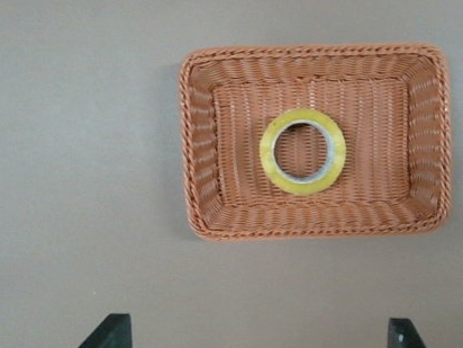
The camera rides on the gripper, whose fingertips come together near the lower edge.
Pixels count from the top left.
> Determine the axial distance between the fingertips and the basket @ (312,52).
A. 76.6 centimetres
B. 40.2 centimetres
B
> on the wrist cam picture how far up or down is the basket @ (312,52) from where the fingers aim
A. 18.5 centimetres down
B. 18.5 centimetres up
B
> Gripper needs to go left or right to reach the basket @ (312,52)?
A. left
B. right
B
